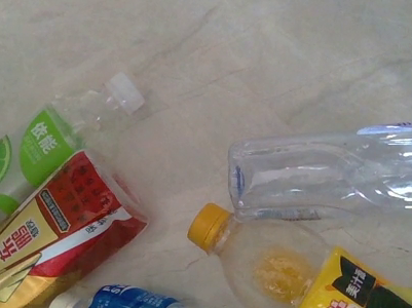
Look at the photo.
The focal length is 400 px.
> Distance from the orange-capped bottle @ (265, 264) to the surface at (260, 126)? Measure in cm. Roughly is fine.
~12 centimetres
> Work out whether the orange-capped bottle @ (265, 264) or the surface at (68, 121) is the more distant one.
the surface at (68, 121)
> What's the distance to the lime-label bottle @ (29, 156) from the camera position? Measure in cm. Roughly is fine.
~29 centimetres
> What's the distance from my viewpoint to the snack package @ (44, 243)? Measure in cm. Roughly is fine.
~25 centimetres
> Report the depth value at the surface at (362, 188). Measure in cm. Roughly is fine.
~25 centimetres
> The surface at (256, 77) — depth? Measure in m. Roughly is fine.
~0.34 metres
